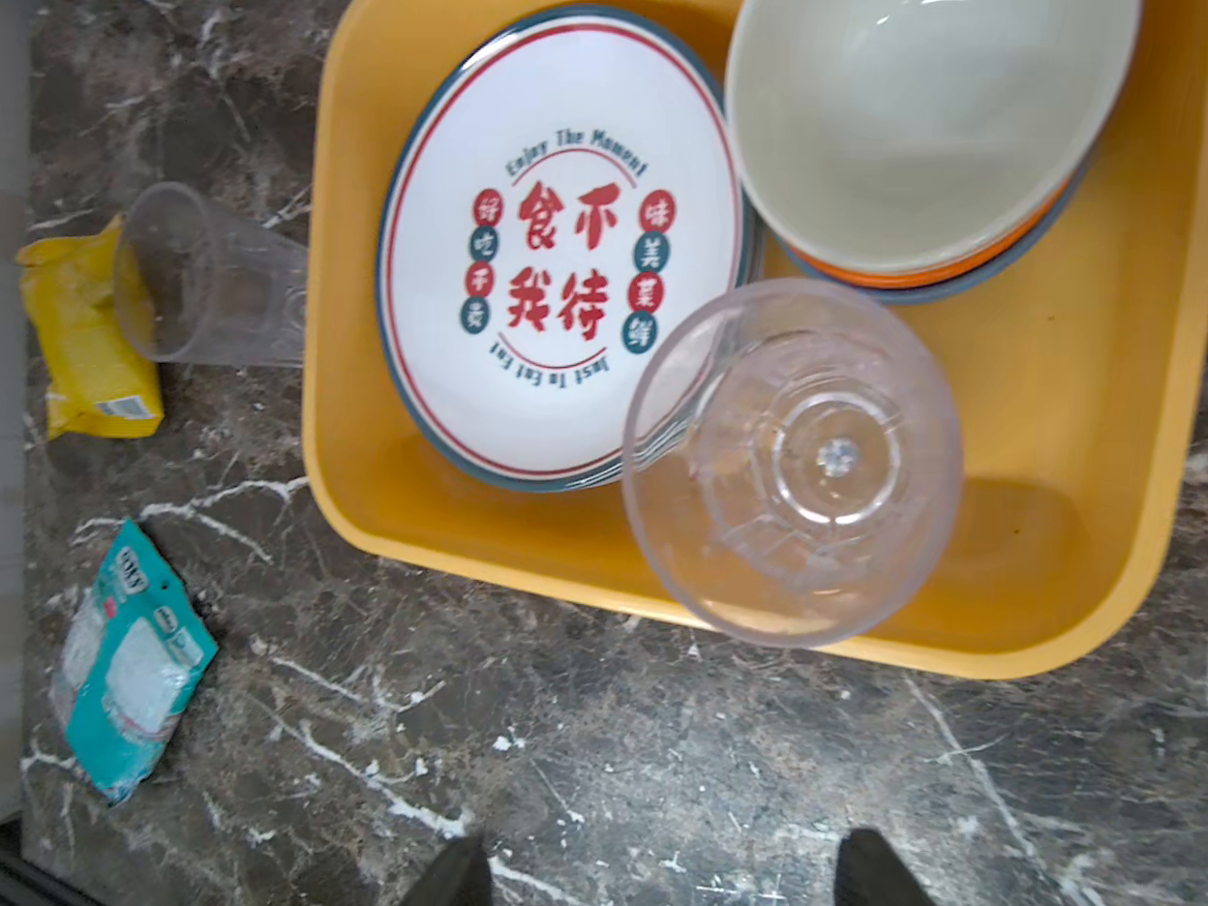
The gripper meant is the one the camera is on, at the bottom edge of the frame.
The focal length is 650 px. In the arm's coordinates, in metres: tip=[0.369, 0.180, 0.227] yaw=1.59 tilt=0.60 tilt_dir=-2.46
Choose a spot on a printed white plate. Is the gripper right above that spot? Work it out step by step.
Printed white plate: at (564, 222)
Going straight down, the gripper lands at: (842, 612)
Offset right in the picture: about -0.123 m
Offset up in the picture: about 0.170 m
Picture right, in the arm's axes = (cos(yaw), sin(yaw)) = (cos(1.59), sin(1.59)) = (-0.019, 1.000)
Picture up, in the arm's axes = (-sin(yaw), cos(yaw)) = (-1.000, -0.019)
Move = offset right * picture right + offset up * picture up = -0.123 * (-0.019, 1.000) + 0.170 * (-1.000, -0.019) = (-0.168, -0.126) m
Goal = tip + move = (0.369, 0.180) + (-0.168, -0.126) = (0.201, 0.054) m
Length of the move = sqrt((-0.168)^2 + (-0.126)^2) = 0.210 m
Lined up (within 0.02 m)? 0.210 >= 0.02, so no
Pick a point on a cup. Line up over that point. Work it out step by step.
Cup: at (249, 326)
Going straight down, the gripper lands at: (842, 612)
Offset right in the picture: about -0.294 m
Offset up in the picture: about 0.133 m
Picture right, in the arm's axes = (cos(yaw), sin(yaw)) = (cos(1.59), sin(1.59)) = (-0.019, 1.000)
Picture up, in the arm's axes = (-sin(yaw), cos(yaw)) = (-1.000, -0.019)
Move = offset right * picture right + offset up * picture up = -0.294 * (-0.019, 1.000) + 0.133 * (-1.000, -0.019) = (-0.127, -0.297) m
Goal = tip + move = (0.369, 0.180) + (-0.127, -0.297) = (0.242, -0.117) m
Length of the move = sqrt((-0.127)^2 + (-0.297)^2) = 0.323 m
Already lined up (within 0.02 m)? 0.323 >= 0.02, so no
